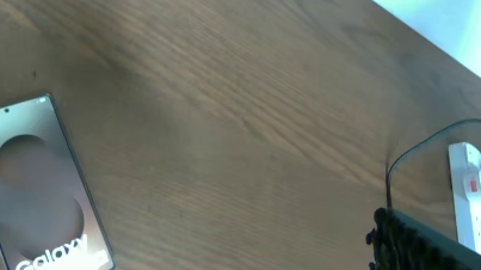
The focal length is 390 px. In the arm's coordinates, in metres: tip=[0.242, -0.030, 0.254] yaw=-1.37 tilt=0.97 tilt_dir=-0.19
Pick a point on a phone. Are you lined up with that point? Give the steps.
Phone: pixel (36, 195)
Spot straight below the gripper: (27, 249)
Gap right in the image ~ 0.000 m
Gap up in the image ~ 0.041 m
Image right, in the arm's axes = (cos(yaw), sin(yaw)) = (cos(-1.37), sin(-1.37)) = (0.199, -0.980)
Image up, in the arm's axes = (-sin(yaw), cos(yaw)) = (0.980, 0.199)
Move = gap right * image right + gap up * image up = 0.000 * (0.199, -0.980) + 0.041 * (0.980, 0.199) = (0.040, 0.008) m
Target = tip + move = (0.242, -0.030) + (0.040, 0.008) = (0.282, -0.022) m
Length of the move = sqrt(0.040**2 + 0.008**2) = 0.041 m
Lined up (within 0.02 m)? 0.041 >= 0.02, so no
